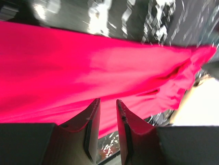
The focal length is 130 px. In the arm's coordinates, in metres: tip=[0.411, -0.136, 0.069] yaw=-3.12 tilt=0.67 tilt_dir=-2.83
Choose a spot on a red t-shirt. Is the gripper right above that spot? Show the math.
Red t-shirt: pixel (103, 58)
Spot straight below the gripper: (86, 78)
Error right in the image ≈ 0.027 m
Error up in the image ≈ 0.022 m
Image right, in the arm's axes = (cos(yaw), sin(yaw)) = (cos(-3.12), sin(-3.12)) = (-1.000, -0.022)
Image up, in the arm's axes = (-sin(yaw), cos(yaw)) = (0.022, -1.000)
Move = error right × image right + error up × image up = 0.027 × (-1.000, -0.022) + 0.022 × (0.022, -1.000) = (-0.027, -0.023) m
New position = tip + move = (0.411, -0.136) + (-0.027, -0.023) = (0.384, -0.159) m
Distance to move = √((-0.027)² + (-0.023)²) = 0.035 m
Lined up (within 0.02 m)? 0.035 ≥ 0.02, so no
